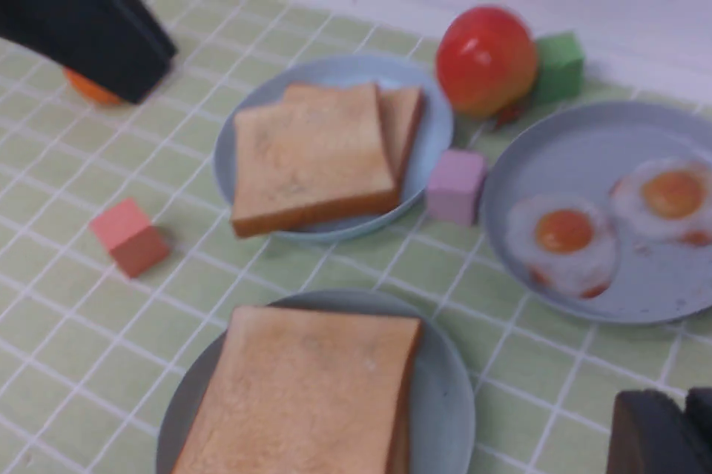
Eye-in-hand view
Accounting for perspective, the smaller of the toast located at [314, 169] and the coral block located at [129, 235] is the coral block.
For the coral block located at [129, 235] versus the green cube located at [557, 87] in the camera frame, the vertical direction is down.
The toast located at [314, 169] is the target; the vertical direction the green cube located at [557, 87] needs to travel in the image is down.
For the green cube located at [557, 87] to get to the toast located at [314, 169], it must be dragged across the image to the left.
